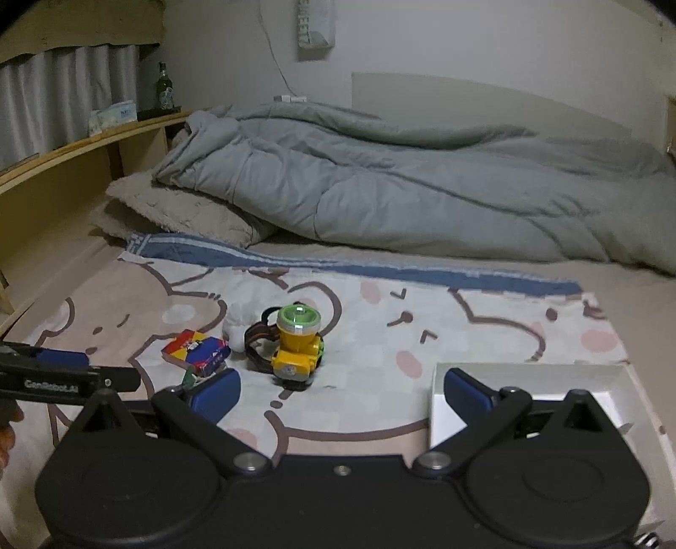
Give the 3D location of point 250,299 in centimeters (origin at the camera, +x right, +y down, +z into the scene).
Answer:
(-15.1, 1.0, 48.9)

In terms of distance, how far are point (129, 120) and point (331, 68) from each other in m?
0.73

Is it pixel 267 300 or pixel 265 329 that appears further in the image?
pixel 267 300

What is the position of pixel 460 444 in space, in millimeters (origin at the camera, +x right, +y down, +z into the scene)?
(26, 34, 61)

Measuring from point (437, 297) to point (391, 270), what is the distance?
12.1cm

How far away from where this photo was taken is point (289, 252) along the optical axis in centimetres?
67.9

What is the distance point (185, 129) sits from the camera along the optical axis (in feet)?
2.09

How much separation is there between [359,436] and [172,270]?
478 mm

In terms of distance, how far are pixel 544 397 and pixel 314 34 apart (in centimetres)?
115.9

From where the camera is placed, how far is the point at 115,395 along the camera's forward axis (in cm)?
7.0

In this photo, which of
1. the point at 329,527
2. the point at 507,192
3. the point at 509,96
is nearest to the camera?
the point at 329,527

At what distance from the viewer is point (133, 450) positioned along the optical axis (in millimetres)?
50

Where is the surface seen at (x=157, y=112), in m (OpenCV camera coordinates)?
(-0.684, -0.657, 0.854)

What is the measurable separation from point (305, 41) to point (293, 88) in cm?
21.2

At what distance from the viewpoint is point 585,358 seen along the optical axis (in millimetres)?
357

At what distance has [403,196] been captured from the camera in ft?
2.12

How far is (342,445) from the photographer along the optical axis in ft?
0.96

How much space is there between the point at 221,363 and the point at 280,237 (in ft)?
1.36

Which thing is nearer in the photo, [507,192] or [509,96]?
[507,192]

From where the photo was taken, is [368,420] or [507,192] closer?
[368,420]

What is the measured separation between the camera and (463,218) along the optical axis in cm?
61.4

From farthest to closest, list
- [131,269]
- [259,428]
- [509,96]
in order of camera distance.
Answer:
[509,96], [131,269], [259,428]

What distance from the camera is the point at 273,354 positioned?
1.219 ft
